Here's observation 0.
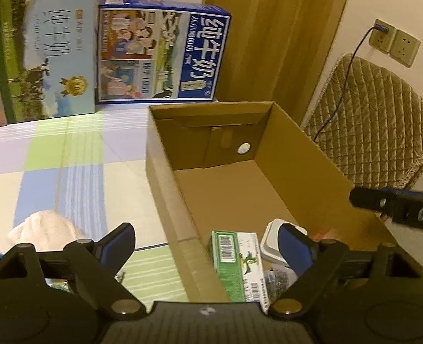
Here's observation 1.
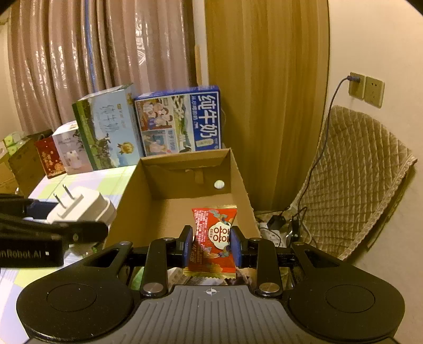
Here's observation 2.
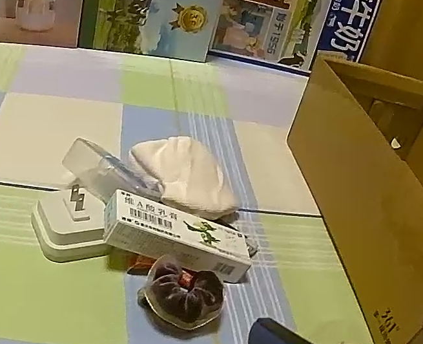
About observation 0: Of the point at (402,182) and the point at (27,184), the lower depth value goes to the point at (27,184).
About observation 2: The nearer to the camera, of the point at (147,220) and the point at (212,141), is the point at (147,220).
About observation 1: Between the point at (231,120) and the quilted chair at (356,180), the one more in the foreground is the quilted chair at (356,180).
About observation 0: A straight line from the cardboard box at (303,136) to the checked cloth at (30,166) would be 0.45 m long.
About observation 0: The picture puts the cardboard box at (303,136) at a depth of 0.39 m.
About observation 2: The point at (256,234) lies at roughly 0.48 m from the camera.
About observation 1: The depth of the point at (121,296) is 0.05 m.
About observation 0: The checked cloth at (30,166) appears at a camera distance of 0.40 m.
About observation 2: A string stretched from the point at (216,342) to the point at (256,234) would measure 0.14 m.
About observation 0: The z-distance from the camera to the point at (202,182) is 0.46 m.
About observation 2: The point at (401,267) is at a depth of 0.39 m.
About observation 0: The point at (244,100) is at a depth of 0.85 m.
